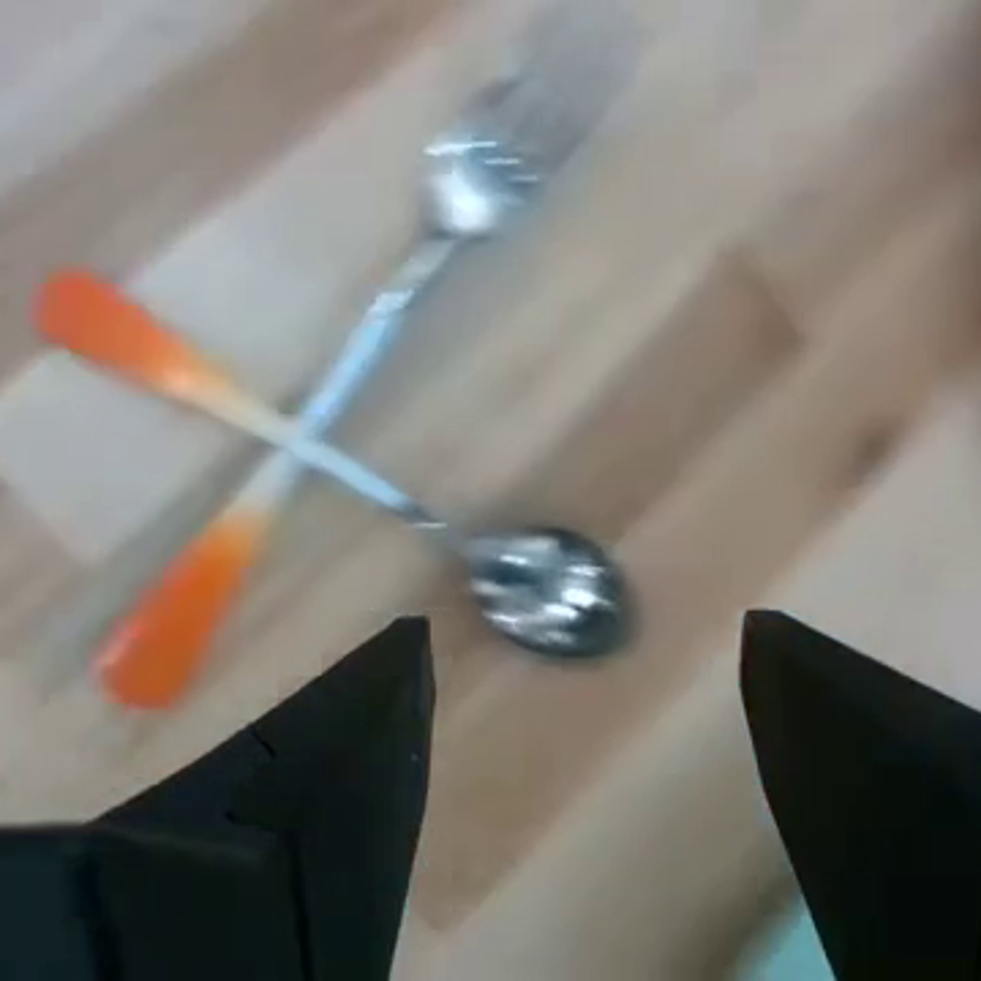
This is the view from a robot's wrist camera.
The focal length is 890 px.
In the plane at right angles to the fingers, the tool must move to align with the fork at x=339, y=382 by five centimetres left and one centimetre up.
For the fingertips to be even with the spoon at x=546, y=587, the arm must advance twelve centimetres.
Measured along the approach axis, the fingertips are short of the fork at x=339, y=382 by twelve centimetres.
